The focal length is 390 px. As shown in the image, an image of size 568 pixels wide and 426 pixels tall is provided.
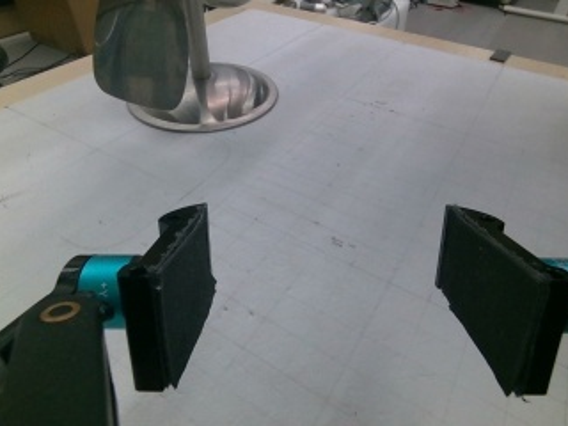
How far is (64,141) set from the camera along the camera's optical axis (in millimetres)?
321

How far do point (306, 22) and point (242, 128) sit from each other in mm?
315

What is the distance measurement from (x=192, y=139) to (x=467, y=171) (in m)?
0.228

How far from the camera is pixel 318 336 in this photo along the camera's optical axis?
0.197 metres

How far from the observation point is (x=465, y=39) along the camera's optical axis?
222.1 cm

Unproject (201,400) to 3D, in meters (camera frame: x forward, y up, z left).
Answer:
(0.173, -0.084, 0.037)

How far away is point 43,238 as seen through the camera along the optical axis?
0.790 feet

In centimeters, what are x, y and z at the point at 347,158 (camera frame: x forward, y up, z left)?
(31.3, 4.4, -5.1)

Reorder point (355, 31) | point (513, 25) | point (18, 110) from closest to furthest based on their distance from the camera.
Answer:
point (18, 110)
point (355, 31)
point (513, 25)

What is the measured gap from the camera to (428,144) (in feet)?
1.096

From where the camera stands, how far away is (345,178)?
295 mm

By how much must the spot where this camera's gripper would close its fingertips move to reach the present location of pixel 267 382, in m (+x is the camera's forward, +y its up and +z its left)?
(0.067, -0.073, 0.019)

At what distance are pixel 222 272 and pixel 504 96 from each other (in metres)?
0.366

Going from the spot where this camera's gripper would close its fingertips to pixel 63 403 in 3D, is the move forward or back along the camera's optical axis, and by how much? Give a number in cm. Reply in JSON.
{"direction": "back", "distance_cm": 6.7}

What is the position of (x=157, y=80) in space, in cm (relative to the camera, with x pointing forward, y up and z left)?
(28.6, 9.9, 9.5)

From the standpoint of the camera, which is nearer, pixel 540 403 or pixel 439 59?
pixel 540 403

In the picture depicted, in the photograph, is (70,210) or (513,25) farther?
(513,25)

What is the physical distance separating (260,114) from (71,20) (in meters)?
1.866

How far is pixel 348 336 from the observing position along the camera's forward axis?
0.649 feet

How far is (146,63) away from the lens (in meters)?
0.281

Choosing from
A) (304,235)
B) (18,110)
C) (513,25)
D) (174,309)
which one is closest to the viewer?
(174,309)

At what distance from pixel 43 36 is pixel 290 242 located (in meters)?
2.317

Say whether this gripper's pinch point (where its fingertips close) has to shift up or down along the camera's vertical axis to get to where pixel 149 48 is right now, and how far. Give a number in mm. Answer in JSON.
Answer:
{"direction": "up", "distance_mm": 124}

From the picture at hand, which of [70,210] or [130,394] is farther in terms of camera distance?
[70,210]

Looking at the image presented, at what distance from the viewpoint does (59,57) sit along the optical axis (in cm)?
189.5

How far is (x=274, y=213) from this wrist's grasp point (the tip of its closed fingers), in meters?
0.152

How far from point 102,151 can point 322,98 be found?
213mm
